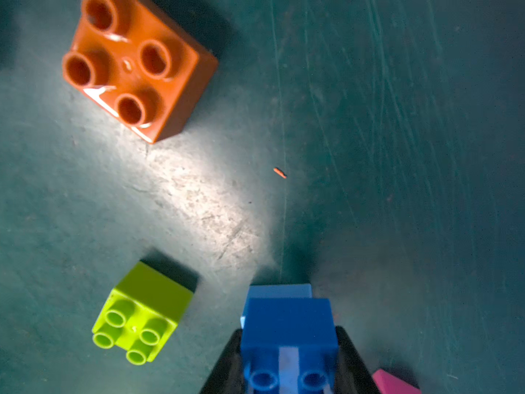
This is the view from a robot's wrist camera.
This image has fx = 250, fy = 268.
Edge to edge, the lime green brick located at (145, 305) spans 31 millimeters.
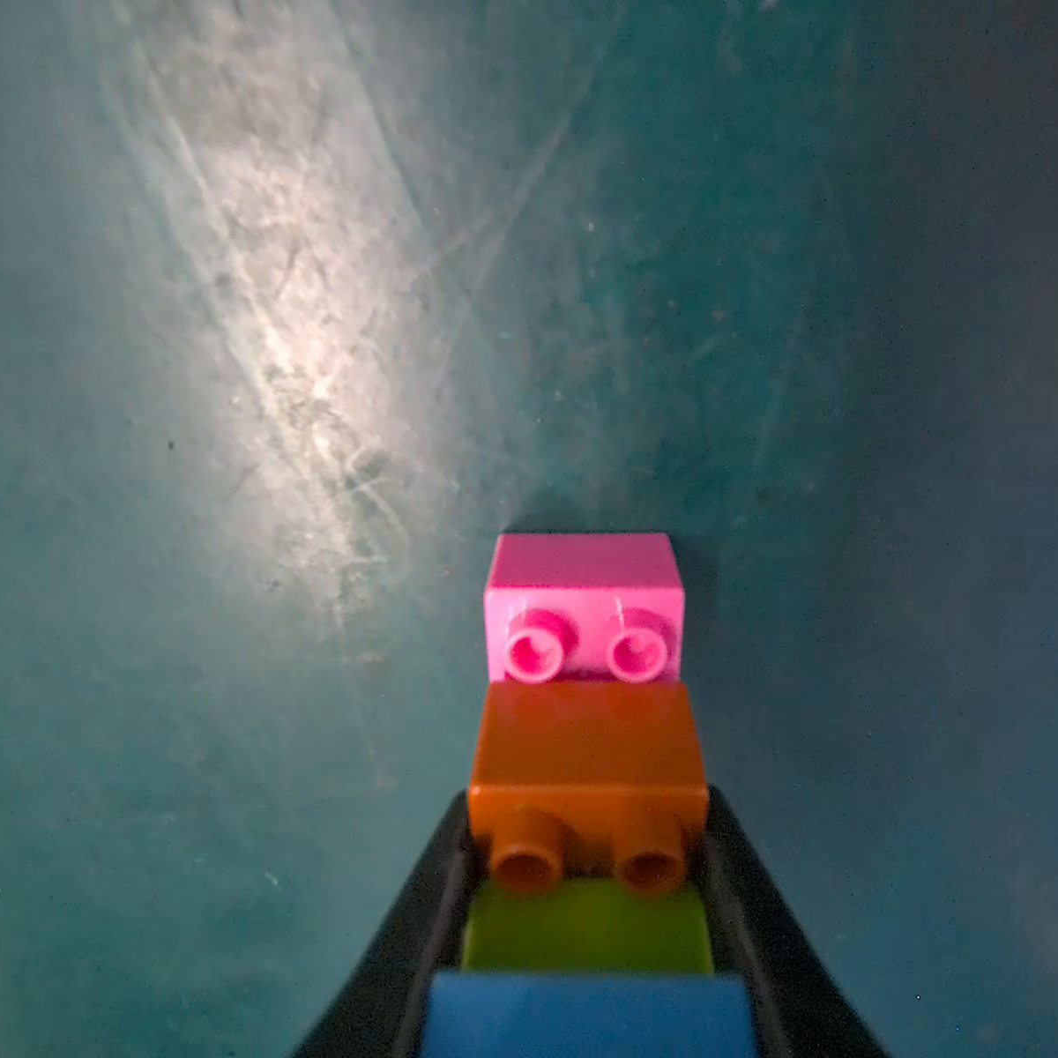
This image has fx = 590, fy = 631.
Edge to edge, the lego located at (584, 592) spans 31 millimeters.
